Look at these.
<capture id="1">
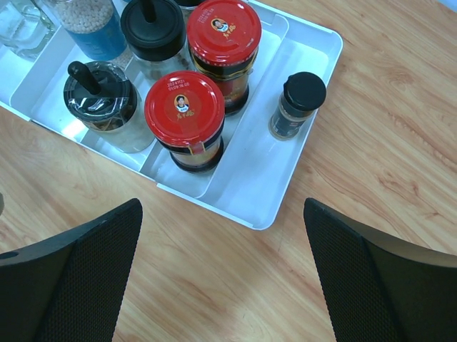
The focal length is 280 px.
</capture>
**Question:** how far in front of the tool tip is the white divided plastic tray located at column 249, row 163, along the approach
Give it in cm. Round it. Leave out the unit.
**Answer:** 16

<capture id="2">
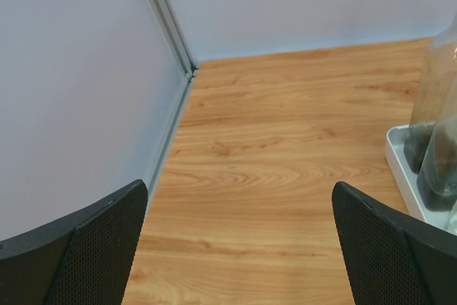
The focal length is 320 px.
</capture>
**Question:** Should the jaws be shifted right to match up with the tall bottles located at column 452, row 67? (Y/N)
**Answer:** Y

